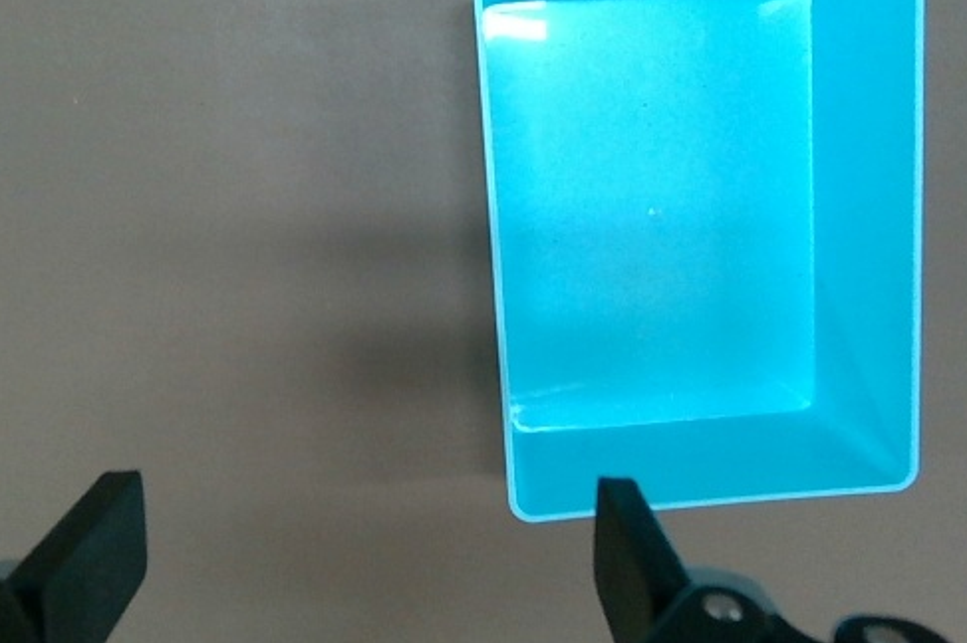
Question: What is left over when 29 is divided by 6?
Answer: The remainder is 5, since 6 times 4 is 24.

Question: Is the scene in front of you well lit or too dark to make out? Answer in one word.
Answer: Lit

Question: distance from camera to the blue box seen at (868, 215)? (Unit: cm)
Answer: around 46.8 centimeters

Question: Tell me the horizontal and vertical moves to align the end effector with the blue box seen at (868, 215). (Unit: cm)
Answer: right 28.4 centimeters and up 2.5 centimeters

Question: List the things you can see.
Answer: An empty plastic container, gripper fingers, a plain surface

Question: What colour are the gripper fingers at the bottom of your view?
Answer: The gripper fingers are black.

